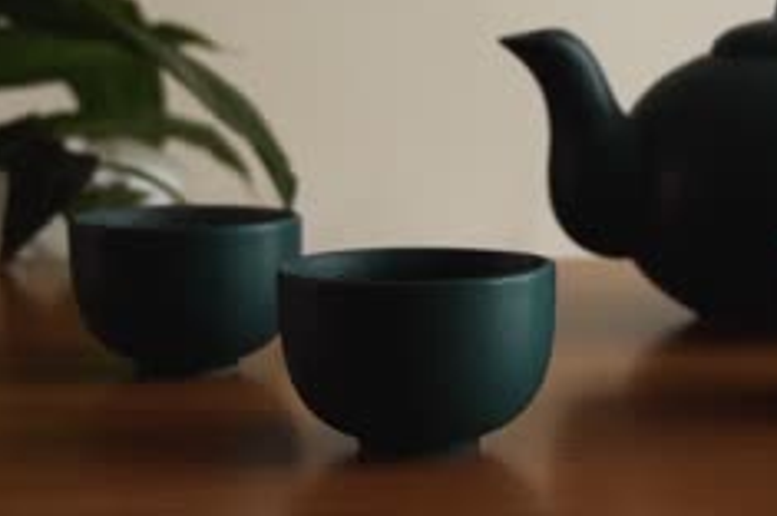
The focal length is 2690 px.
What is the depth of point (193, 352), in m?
0.922
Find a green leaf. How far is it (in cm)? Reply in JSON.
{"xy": [137, 38], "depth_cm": 124.8}
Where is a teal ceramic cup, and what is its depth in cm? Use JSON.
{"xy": [418, 342], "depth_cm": 80.2}
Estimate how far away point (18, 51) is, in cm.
139.8
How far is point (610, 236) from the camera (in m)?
1.052
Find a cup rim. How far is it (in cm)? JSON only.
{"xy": [381, 253], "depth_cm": 86.9}
